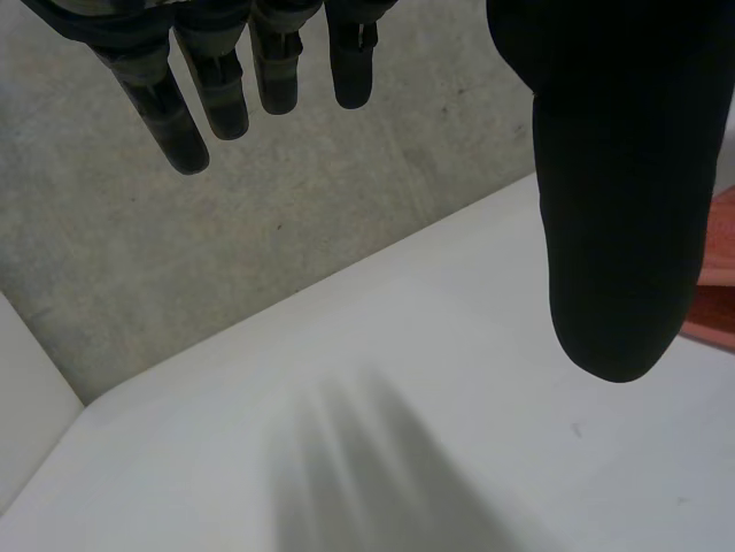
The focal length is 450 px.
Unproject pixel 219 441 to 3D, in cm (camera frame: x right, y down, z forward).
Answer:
(-11.7, 12.7, 35.3)

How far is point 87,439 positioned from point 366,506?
1.296 ft

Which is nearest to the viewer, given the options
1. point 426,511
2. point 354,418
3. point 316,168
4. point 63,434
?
point 426,511

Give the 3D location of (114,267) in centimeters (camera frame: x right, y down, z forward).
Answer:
(-34.6, -1.7, 60.9)

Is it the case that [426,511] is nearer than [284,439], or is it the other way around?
[426,511]

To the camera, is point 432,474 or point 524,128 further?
point 524,128

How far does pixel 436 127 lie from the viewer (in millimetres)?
693

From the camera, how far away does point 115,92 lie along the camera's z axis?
0.572 m

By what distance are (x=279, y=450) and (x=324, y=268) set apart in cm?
39.6

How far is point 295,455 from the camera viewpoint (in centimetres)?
29.9

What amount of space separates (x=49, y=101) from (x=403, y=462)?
1.994ft

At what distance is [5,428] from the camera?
0.461 meters

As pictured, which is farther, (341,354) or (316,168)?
(316,168)

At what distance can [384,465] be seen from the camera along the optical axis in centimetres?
25.9

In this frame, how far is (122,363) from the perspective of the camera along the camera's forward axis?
633 millimetres

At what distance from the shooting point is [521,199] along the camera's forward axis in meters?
0.630

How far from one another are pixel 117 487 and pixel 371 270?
1.239ft

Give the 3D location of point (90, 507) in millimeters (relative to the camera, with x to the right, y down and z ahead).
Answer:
(-213, 174, 341)

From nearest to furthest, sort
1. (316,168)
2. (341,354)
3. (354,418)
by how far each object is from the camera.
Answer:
(354,418) < (341,354) < (316,168)

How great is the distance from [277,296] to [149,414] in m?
0.252

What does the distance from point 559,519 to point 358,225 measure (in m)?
0.542

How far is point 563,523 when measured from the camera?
0.185m

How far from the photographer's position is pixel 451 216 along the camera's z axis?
2.319 feet
